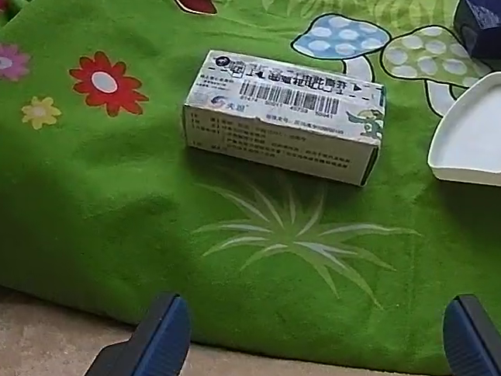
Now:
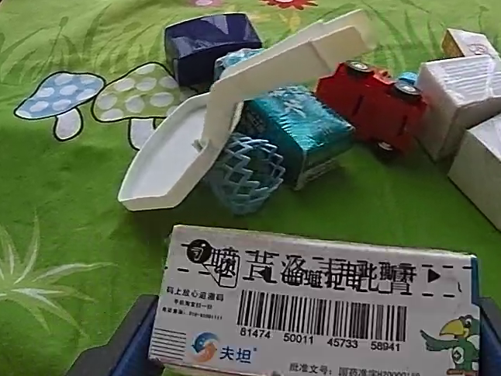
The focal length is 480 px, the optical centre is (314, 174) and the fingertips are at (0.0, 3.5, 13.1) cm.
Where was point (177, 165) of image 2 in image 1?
[498, 142]
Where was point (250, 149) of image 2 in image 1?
out of view
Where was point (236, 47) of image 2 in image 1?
out of view
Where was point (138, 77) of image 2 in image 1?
[425, 37]
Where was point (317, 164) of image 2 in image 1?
out of view
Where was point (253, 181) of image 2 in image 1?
out of view
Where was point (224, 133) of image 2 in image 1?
out of view
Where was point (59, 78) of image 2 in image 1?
[333, 20]
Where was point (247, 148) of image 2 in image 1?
out of view
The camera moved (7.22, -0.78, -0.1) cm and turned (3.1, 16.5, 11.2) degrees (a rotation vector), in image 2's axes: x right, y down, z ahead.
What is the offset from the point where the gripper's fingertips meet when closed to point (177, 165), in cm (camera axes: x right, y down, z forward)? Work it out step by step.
Same point in image 1: (498, 142)
Lens distortion: too large to triangulate
Depth ≈ 18.2 cm
Right of the camera = (x - centre x) · depth / focal length = (177 - 314) · 18.2 / 480 = -5.2 cm
Down from the camera = (y - centre y) · depth / focal length = (165 - 174) · 18.2 / 480 = -0.3 cm
From the fingertips = (right, down, depth) - fingertips = (-5.2, -0.3, 18.2) - (0.0, 3.5, 13.1) = (-5.2, -3.8, 5.1) cm
Is that point where the fingertips would close? no
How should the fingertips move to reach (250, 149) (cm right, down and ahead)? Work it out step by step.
Same point in image 1: out of view, so can't triangulate
Depth ≈ 18.8 cm
Right of the camera = (x - centre x) · depth / focal length = (250 - 314) · 18.8 / 480 = -2.5 cm
Down from the camera = (y - centre y) · depth / focal length = (149 - 174) · 18.8 / 480 = -1.0 cm
From the fingertips = (right, down, depth) - fingertips = (-2.5, -1.0, 18.8) - (0.0, 3.5, 13.1) = (-2.5, -4.5, 5.7) cm
Is that point where the fingertips would close? no
